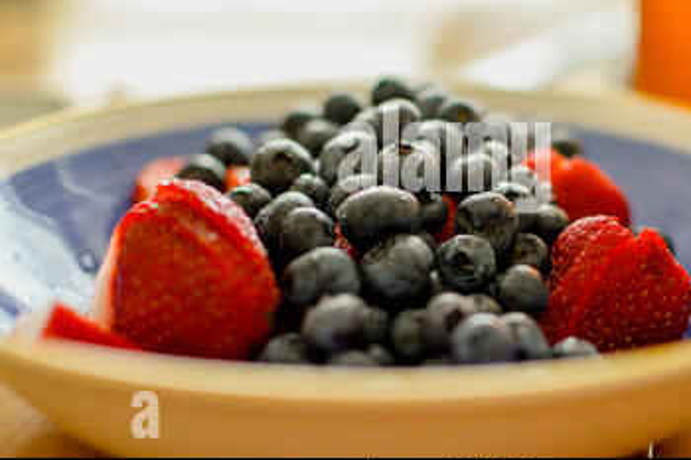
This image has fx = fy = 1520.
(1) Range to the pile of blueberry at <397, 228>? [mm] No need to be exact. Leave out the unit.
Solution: 306
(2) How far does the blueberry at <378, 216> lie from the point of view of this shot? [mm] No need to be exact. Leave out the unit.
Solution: 305
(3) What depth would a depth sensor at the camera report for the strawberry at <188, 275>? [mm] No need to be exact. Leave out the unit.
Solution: 287
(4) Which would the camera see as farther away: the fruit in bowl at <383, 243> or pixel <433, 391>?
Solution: fruit in bowl at <383, 243>
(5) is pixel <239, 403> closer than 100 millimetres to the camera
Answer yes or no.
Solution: No
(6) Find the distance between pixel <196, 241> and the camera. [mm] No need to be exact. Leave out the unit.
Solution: 289
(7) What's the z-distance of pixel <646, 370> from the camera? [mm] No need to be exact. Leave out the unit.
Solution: 247
